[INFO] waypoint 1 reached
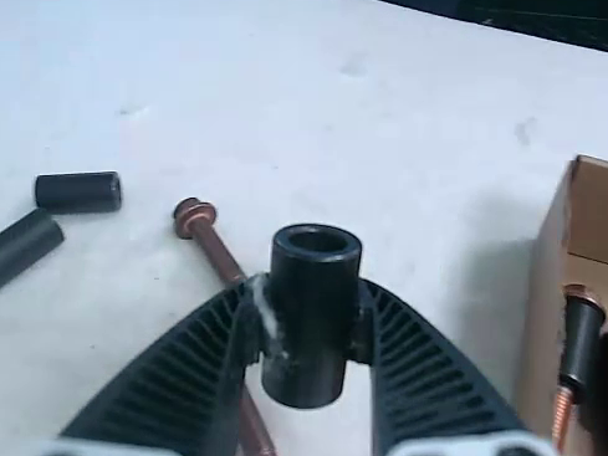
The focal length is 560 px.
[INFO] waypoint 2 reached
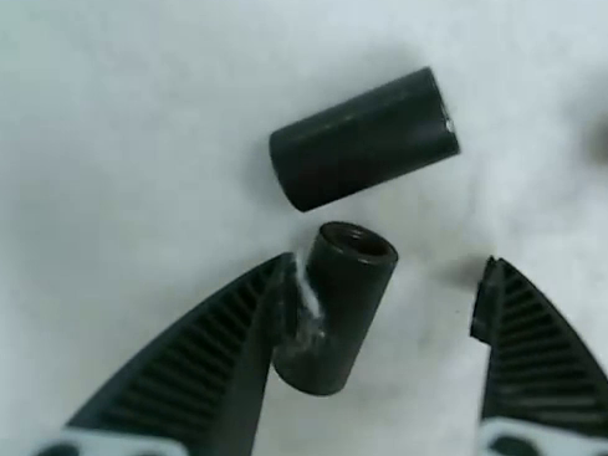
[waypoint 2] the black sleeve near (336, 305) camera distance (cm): 12.7
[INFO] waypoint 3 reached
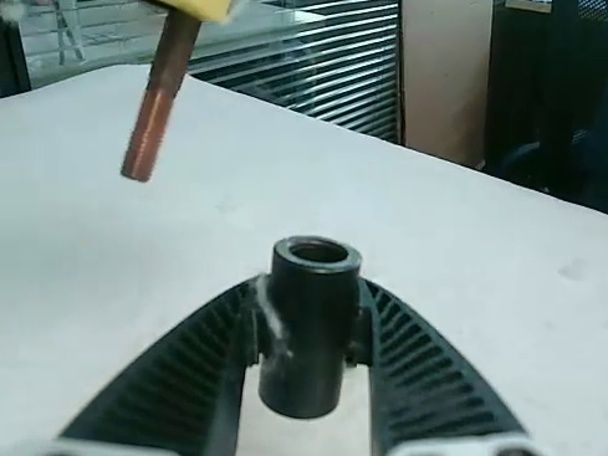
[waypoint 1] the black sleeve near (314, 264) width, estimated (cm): 2.1
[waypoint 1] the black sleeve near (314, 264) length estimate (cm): 4.2
